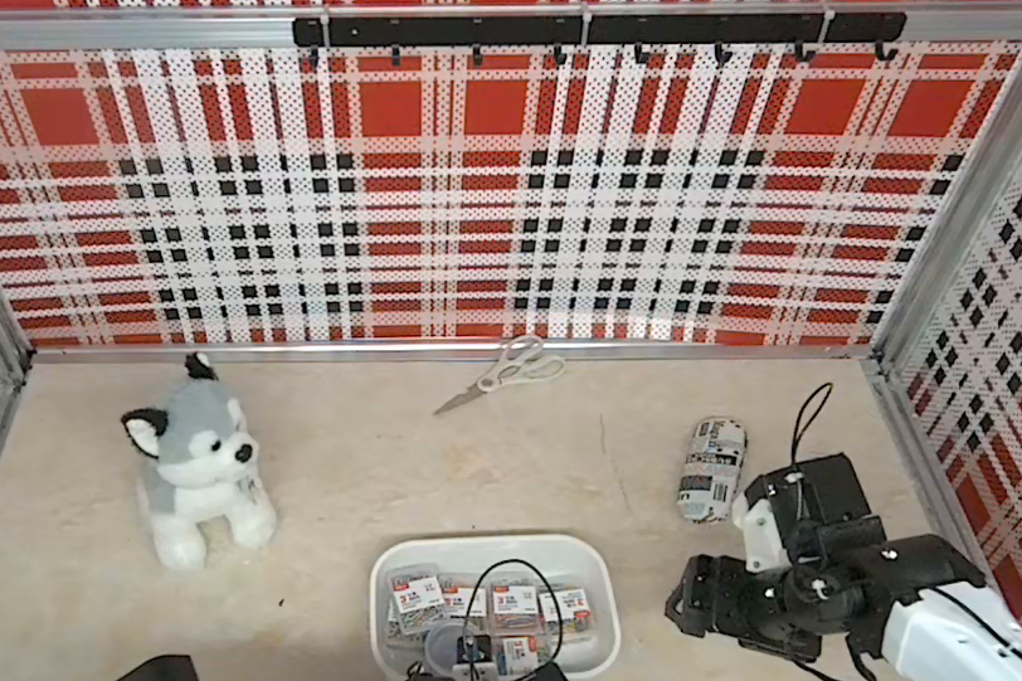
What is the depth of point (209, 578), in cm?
102.7
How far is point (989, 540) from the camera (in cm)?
107.8
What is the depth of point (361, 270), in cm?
120.9
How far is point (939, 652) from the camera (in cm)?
54.1
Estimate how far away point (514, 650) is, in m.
0.928
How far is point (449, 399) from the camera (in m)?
1.178
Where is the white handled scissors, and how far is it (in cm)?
(522, 358), 122.6 cm
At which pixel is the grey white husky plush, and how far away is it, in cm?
(198, 476), 91.7 cm
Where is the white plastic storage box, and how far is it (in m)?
(543, 602), 0.969 m
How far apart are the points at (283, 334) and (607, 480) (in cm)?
49.5
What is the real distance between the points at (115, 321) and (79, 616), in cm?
43.2
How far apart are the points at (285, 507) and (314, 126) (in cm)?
43.4
